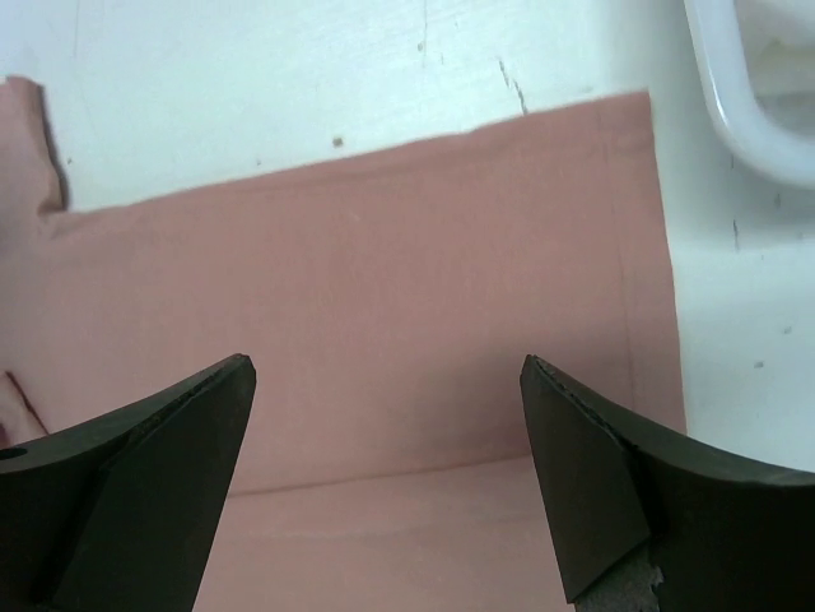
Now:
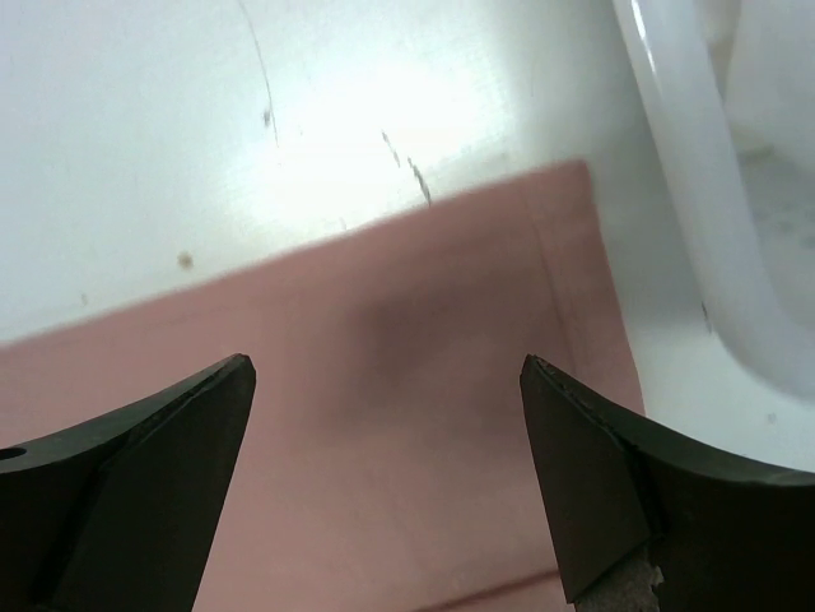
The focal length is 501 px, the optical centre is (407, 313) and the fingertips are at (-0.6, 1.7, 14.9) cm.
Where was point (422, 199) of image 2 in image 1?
[520, 113]
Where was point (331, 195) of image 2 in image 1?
[453, 103]
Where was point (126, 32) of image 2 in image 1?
out of view
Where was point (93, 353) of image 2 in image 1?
[253, 205]
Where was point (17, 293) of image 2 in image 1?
[212, 154]
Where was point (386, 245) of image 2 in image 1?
[487, 144]
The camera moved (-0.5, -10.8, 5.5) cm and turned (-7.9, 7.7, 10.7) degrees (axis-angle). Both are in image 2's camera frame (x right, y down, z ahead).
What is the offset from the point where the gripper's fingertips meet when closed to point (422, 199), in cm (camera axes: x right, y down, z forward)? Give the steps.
Same point in image 1: (520, 113)
Lens distortion: small
With the camera's turn undone = (520, 113) rotated by (7.9, -7.7, -10.7) degrees = (409, 20)
Disparity in y = 20 − 199 = -179 px
Pixels from centre = 20 − 313 = -293 px
Depth = (focal length × move down − pixels from centre × move ahead) ÷ disparity = (501 × (-10.8) − (-293) × 5.5) ÷ (-179) = (-5410.8 − (-1611.5)) ÷ (-179) = -3799.3 ÷ (-179) = 21.2 cm
Right of the camera = (x − centre x) × depth ÷ focal length = (422 − 407) × 21.2 ÷ 501 = 0.6 cm
Down from the camera = (y − centre y) × depth ÷ focal length = (199 − 313) × 21.2 ÷ 501 = -4.8 cm
Offset = (right, down, depth) − fingertips = (0.6, -4.8, 21.2) − (-0.6, 1.7, 14.9) = (1.2, -6.5, 6.3) cm
Between the fingers? no
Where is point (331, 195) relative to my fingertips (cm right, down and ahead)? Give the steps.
Same point in image 1: (453, 103)
Lens distortion: small
With the camera's turn undone = (453, 103) rotated by (7.9, -7.7, -10.7) degrees = (337, 17)
Disparity in y = 17 − 195 = -178 px
Pixels from centre = 17 − 313 = -296 px
Depth = (focal length × move down − pixels from centre × move ahead) ÷ disparity = (501 × (-10.8) − (-296) × 5.5) ÷ (-178) = (-5410.8 − (-1628)) ÷ (-178) = -3782.8 ÷ (-178) = 21.3 cm
Right of the camera = (x − centre x) × depth ÷ focal length = (331 − 407) × 21.3 ÷ 501 = -3.2 cm
Down from the camera = (y − centre y) × depth ÷ focal length = (195 − 313) × 21.3 ÷ 501 = -5.0 cm
Offset = (right, down, depth) − fingertips = (-3.2, -5.0, 21.3) − (-0.6, 1.7, 14.9) = (-2.6, -6.7, 6.4) cm
Between the fingers? no
